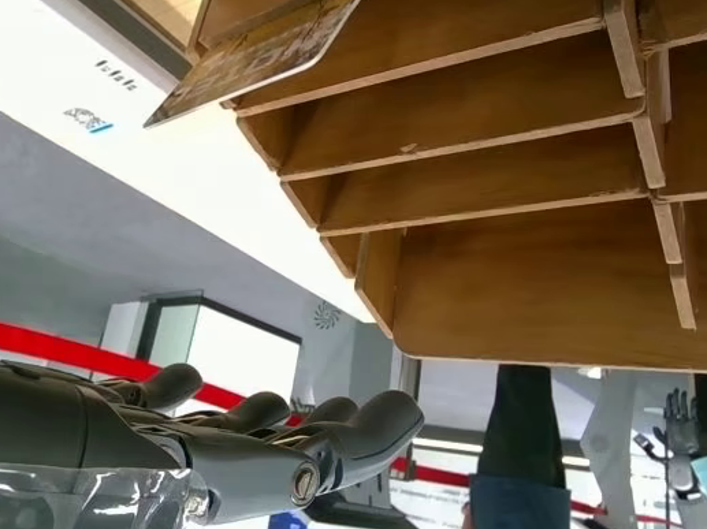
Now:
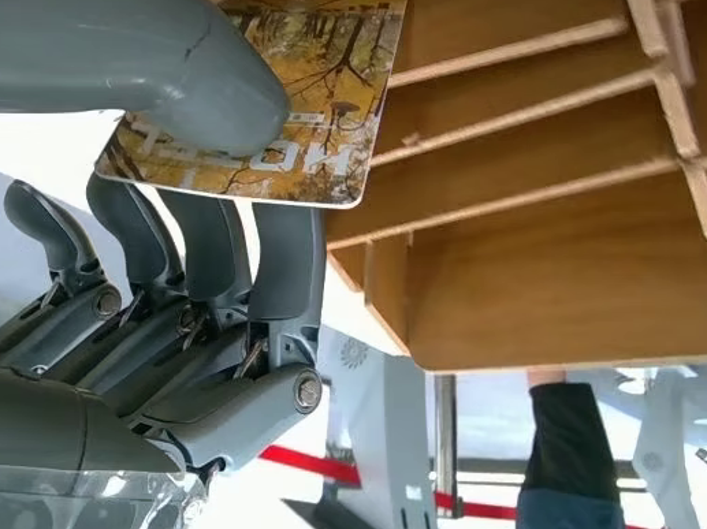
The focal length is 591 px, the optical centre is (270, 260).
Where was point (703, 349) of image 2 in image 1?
[657, 362]
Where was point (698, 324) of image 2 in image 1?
[654, 338]
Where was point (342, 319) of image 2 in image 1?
[322, 290]
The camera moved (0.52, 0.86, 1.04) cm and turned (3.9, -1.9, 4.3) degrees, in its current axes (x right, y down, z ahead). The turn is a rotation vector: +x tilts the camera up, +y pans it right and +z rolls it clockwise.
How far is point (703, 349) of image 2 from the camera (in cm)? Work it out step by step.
Same point in image 1: (657, 362)
Lens distortion: small
Corrected for the turn = (657, 362) rotated by (-3.9, 1.9, -4.3) degrees = (699, 375)
Parallax in y = 375 - 349 = 26 px
Pixels from centre = 375 - 260 = 115 px
Depth = (focal length * move down - pixels from centre * move ahead) / parallax = (591 * 0.86 - 115 * 1.04) / 26 = (508.26 - 119.6) / 26 = 388.66 / 26 = 14.9 cm
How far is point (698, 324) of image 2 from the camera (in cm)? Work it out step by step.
Same point in image 1: (654, 338)
Lens distortion: small
Corrected for the turn = (654, 338) rotated by (-3.9, 1.9, -4.3) degrees = (693, 351)
Parallax in y = 351 - 324 = 27 px
Pixels from centre = 351 - 260 = 91 px
Depth = (focal length * move down - pixels from centre * move ahead) / parallax = (591 * 0.86 - 91 * 1.04) / 27 = (508.26 - 94.64) / 27 = 413.62 / 27 = 15.3 cm
